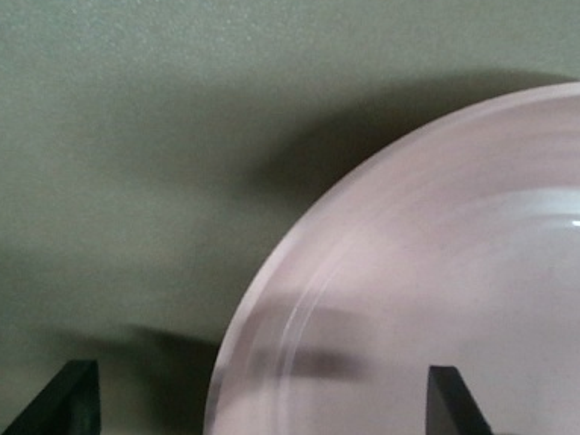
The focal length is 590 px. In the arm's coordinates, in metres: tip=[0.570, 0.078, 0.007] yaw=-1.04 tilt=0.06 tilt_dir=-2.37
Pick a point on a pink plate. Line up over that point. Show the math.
Pink plate: at (570, 243)
Going straight down, the gripper lands at: (263, 394)
Gap right in the image ≈ 0.089 m
Gap up in the image ≈ 0.041 m
Image right, in the arm's axes = (cos(yaw), sin(yaw)) = (cos(-1.04), sin(-1.04)) = (0.506, -0.862)
Image up, in the arm's axes = (-sin(yaw), cos(yaw)) = (0.862, 0.506)
Move = gap right * image right + gap up * image up = 0.089 * (0.506, -0.862) + 0.041 * (0.862, 0.506) = (0.080, -0.056) m
Target = tip + move = (0.570, 0.078) + (0.080, -0.056) = (0.650, 0.022) m
Length of the move = sqrt(0.080^2 + (-0.056)^2) = 0.098 m
Lined up before moving (within 0.02 m)? 0.098 >= 0.02, so no
